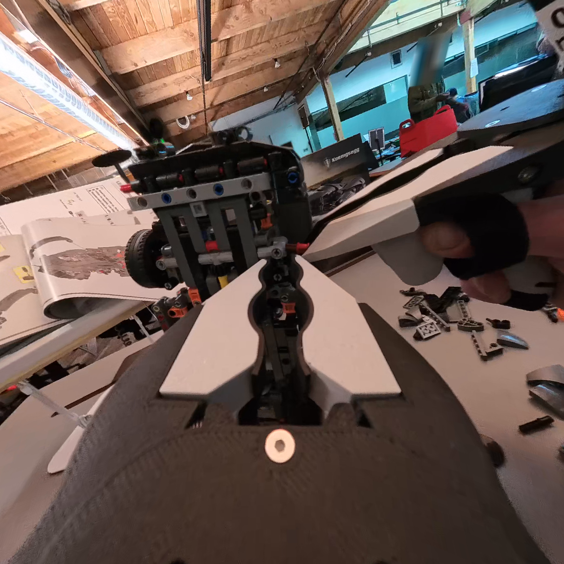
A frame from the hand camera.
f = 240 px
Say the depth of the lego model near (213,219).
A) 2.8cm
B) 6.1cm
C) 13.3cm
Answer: C
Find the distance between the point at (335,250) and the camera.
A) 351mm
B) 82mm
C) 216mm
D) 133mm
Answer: D
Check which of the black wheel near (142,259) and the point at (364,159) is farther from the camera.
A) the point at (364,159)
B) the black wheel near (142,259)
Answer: A
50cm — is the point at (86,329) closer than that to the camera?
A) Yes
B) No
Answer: A
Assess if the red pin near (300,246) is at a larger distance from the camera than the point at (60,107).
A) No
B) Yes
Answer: A
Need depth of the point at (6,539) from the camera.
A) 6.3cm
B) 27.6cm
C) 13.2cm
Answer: B
